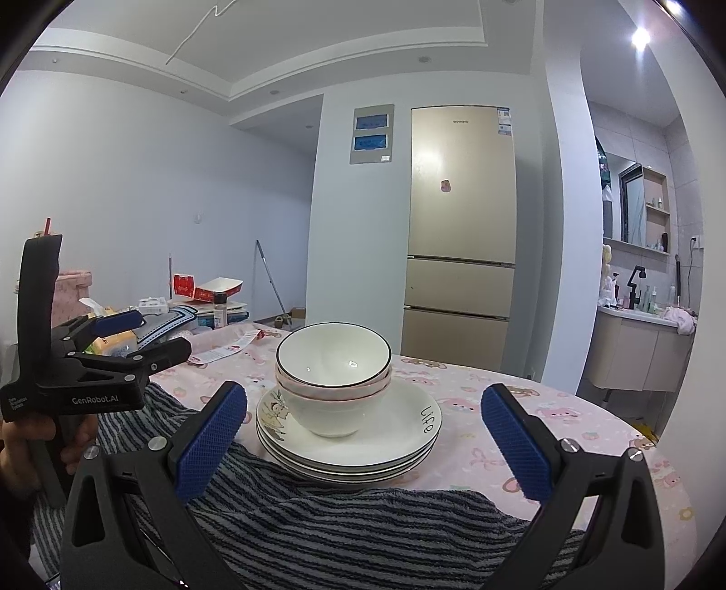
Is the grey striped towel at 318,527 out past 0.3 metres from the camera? no
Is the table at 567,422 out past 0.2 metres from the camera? yes
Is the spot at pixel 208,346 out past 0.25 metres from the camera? yes
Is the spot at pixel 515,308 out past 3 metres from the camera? no
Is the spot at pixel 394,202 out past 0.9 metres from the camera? yes
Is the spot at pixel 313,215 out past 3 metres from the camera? no
